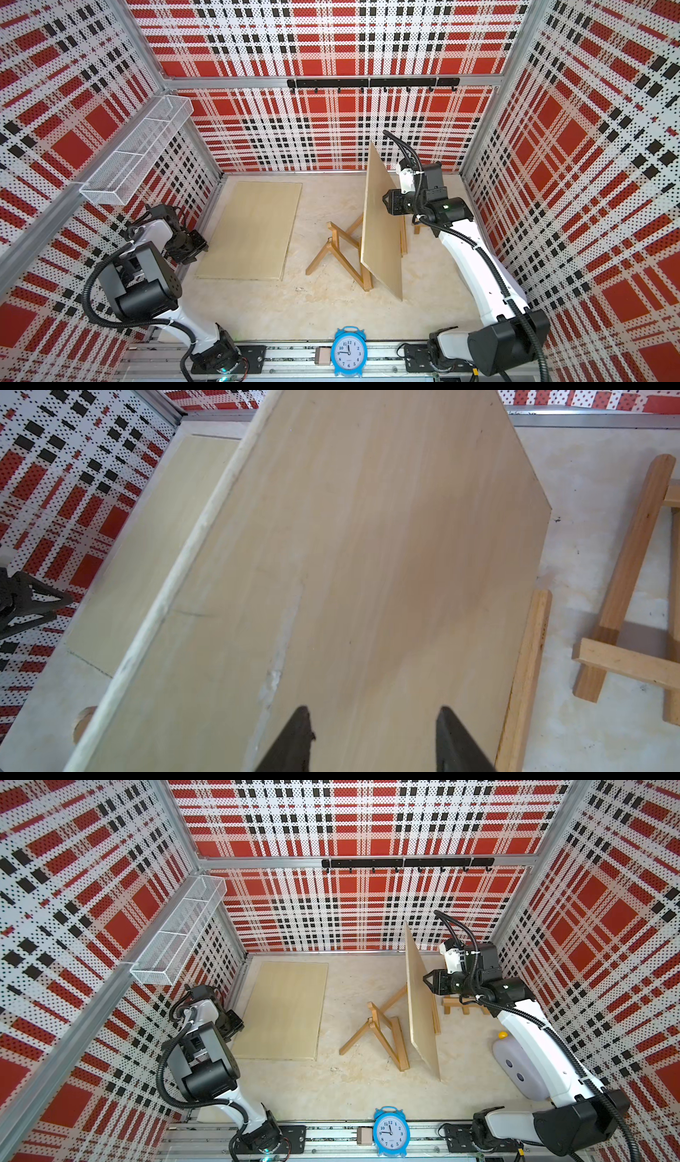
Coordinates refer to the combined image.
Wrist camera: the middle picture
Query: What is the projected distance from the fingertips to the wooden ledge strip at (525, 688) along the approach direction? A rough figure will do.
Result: about 0.14 metres
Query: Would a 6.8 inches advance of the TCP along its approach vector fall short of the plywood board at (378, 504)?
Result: nope
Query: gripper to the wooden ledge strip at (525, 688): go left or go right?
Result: right
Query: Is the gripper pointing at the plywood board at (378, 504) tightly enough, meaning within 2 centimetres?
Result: nope
